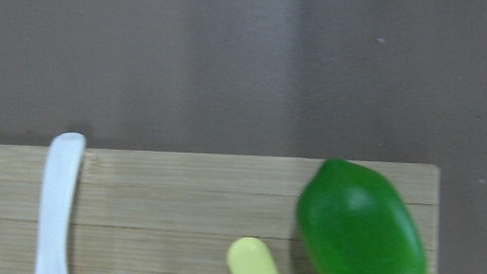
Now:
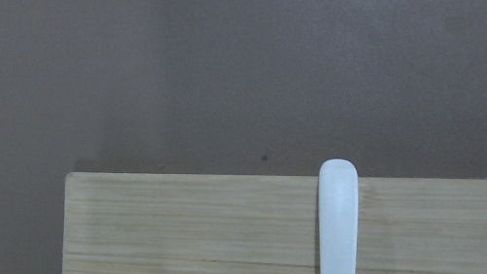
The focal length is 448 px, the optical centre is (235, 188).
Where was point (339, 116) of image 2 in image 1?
[91, 96]
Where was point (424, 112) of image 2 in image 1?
[159, 95]
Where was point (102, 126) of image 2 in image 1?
out of view
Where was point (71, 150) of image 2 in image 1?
out of view
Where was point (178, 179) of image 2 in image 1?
out of view
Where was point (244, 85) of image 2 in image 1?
[16, 68]
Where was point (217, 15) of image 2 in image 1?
out of view
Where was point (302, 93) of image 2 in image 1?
[62, 76]
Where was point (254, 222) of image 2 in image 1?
[3, 184]
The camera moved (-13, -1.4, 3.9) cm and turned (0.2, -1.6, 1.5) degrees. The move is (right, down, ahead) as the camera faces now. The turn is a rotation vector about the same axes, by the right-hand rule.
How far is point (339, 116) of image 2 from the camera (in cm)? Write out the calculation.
Match in image 1: (91, 96)
Lens distortion: small
Corrected for the turn = (91, 96) rotated by (-0.2, 1.6, -1.5) degrees = (102, 102)
Parallax in x = 102 − 339 = -237 px
Pixels from centre = 102 − 235 = -133 px
Depth = (focal length × move right − pixels from centre × move ahead) / parallax = (448 × (-13) − (-133) × 3.9) / (-237) = (-5824 − (-518.7)) / (-237) = -5305.3 / (-237) = 22.4 cm
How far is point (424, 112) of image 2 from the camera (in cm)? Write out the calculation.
Match in image 1: (159, 95)
Lens distortion: small
Corrected for the turn = (159, 95) rotated by (-0.2, 1.6, -1.5) degrees = (169, 99)
Parallax in x = 169 − 424 = -255 px
Pixels from centre = 169 − 235 = -66 px
Depth = (focal length × move right − pixels from centre × move ahead) / parallax = (448 × (-13) − (-66) × 3.9) / (-255) = (-5824 − (-257.4)) / (-255) = -5566.6 / (-255) = 21.8 cm
